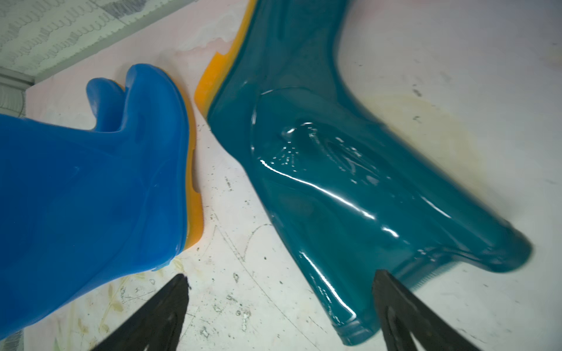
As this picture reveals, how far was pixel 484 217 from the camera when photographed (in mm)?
146

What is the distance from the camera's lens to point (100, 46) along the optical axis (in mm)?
380

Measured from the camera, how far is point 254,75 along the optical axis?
0.573 ft

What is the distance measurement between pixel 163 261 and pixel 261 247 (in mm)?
112

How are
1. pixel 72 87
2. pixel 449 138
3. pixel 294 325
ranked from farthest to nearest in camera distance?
pixel 72 87 → pixel 294 325 → pixel 449 138

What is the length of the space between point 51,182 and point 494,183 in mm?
353

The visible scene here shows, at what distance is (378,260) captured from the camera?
177mm

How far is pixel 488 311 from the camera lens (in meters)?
0.165

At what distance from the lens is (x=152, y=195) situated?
21.3 cm

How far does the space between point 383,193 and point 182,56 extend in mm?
325

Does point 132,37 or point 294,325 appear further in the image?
point 132,37

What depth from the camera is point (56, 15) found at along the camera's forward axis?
0.335 meters

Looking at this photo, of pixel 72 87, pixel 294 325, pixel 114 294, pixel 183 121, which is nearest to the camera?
pixel 294 325

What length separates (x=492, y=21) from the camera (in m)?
0.173

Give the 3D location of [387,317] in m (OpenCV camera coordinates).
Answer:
(0.047, 0.057, 0.084)

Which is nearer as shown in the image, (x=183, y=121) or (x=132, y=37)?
(x=183, y=121)

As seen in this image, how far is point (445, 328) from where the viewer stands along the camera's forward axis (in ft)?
0.193

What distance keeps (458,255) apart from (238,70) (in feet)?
0.766

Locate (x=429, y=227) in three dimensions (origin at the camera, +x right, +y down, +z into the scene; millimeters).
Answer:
(122, 40, 158)

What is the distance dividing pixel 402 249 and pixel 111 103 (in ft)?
1.310

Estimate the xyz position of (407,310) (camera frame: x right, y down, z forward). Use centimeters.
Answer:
(4.6, 4.6, 7.0)

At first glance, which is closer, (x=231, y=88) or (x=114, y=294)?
(x=231, y=88)

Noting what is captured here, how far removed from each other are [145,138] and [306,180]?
18.5 centimetres
